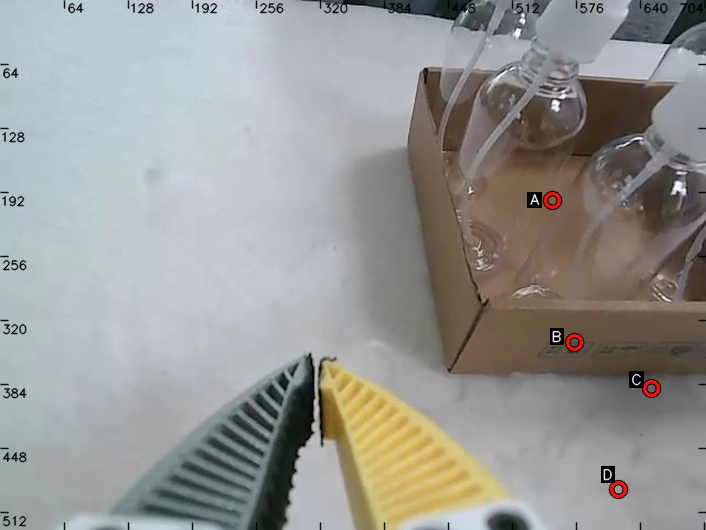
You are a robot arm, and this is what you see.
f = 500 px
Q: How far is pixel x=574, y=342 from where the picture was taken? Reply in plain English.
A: Approximately 18.9 cm.
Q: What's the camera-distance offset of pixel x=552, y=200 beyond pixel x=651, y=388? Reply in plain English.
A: I'd say 6.6 cm.
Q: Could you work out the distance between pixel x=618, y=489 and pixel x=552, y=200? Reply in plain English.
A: That's roughly 15.1 cm.
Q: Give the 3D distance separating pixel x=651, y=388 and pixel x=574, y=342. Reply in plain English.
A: Around 5.1 cm, point to point.
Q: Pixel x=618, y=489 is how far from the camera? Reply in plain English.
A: It's about 18.2 cm away.
